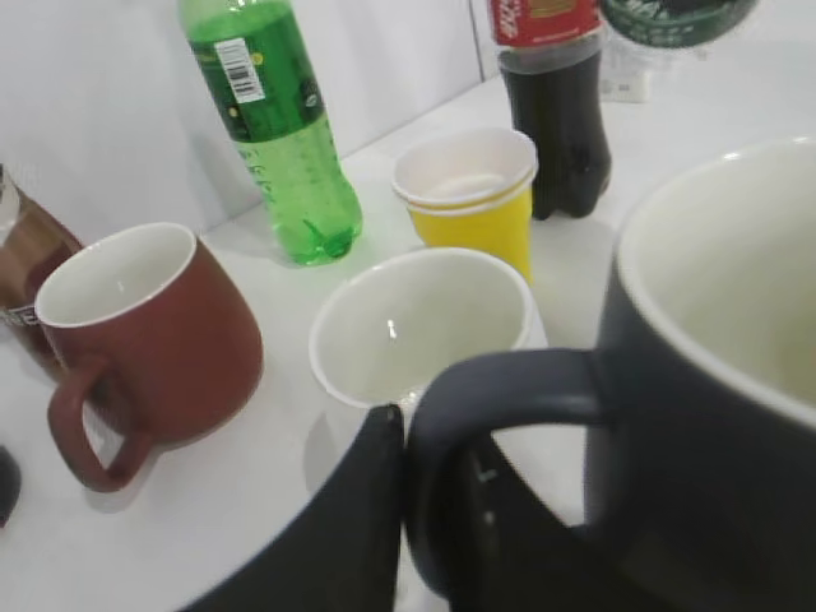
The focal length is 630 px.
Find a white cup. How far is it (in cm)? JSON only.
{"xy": [421, 327], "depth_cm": 25.8}
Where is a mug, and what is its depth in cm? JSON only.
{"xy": [713, 384], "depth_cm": 6.8}
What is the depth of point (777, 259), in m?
0.11
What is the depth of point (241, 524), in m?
0.27
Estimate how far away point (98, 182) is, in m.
0.43
